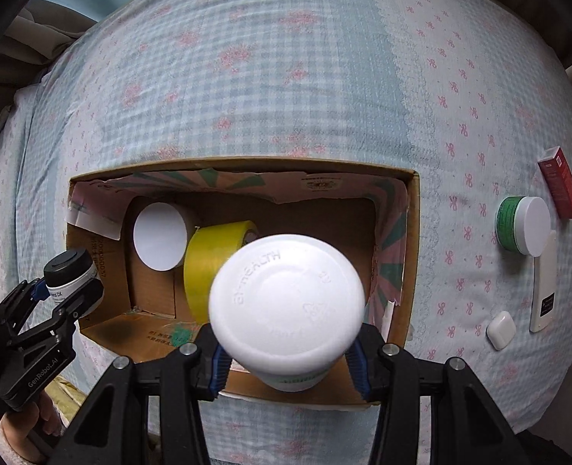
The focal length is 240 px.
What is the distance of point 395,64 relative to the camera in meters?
0.209

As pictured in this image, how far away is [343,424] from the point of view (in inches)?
9.24

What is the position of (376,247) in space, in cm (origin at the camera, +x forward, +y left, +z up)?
(20.6, -8.4, -1.3)

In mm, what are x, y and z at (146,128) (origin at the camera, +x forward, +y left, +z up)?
(258, 190, 145)

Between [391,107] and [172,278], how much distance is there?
1.062 ft

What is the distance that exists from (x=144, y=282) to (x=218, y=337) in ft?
0.845

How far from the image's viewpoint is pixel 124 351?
6.63 inches

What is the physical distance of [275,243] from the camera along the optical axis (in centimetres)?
8.3

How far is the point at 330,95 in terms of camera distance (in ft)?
0.730

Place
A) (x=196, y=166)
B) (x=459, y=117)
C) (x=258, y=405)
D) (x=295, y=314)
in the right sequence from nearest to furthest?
(x=295, y=314) < (x=196, y=166) < (x=459, y=117) < (x=258, y=405)

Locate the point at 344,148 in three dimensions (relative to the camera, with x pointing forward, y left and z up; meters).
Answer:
(0.226, -0.059, 0.087)

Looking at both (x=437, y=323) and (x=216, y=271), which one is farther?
(x=437, y=323)

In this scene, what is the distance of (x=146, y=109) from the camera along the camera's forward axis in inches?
10.14

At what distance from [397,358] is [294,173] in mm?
120

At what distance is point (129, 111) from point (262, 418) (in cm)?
48.9

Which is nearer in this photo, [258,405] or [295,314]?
[295,314]

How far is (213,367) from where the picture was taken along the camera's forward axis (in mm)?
71

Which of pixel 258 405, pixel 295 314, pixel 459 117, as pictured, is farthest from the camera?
pixel 258 405

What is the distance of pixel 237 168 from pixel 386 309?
0.139 m

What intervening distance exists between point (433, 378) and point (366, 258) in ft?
0.555

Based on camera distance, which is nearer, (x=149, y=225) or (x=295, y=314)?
(x=295, y=314)

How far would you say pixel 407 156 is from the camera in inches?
8.58

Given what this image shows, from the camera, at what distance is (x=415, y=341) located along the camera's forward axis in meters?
0.226
